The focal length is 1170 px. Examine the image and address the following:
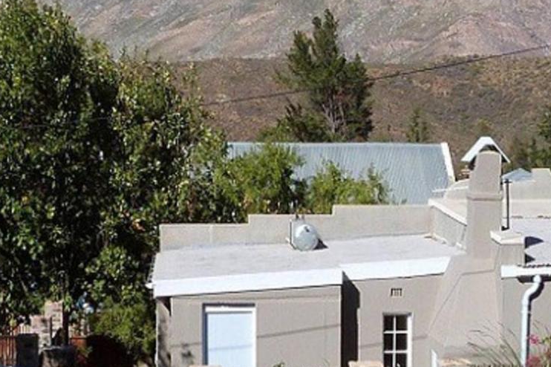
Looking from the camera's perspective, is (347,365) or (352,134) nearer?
(347,365)

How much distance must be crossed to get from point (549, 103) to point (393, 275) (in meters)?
53.2

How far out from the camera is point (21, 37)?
1867cm

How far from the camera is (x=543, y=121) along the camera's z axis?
155 feet

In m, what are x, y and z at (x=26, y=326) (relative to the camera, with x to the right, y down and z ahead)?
(-5.17, 2.96, 23.98)

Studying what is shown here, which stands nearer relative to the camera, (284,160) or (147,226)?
(147,226)

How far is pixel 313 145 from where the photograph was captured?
35554 mm

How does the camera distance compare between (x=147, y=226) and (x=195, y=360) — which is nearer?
(x=195, y=360)

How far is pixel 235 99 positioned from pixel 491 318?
54894mm

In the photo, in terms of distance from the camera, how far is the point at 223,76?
3054 inches

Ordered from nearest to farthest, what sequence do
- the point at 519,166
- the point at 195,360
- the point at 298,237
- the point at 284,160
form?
the point at 195,360
the point at 298,237
the point at 284,160
the point at 519,166

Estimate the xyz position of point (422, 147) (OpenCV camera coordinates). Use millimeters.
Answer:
(4605, -1121, 36821)

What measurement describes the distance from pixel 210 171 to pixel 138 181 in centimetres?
293

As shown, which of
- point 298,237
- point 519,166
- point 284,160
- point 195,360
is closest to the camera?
point 195,360

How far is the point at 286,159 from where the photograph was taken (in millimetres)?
29112

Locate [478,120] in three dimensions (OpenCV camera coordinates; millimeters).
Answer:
(11788, -3632, 68606)

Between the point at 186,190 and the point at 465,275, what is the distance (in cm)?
562

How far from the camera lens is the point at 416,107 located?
70.3m

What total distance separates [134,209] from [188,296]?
378cm

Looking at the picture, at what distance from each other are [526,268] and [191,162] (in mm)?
7315

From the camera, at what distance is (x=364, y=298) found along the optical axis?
17719 millimetres

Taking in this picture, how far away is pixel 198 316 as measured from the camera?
54.0 feet

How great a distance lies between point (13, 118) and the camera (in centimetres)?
1860
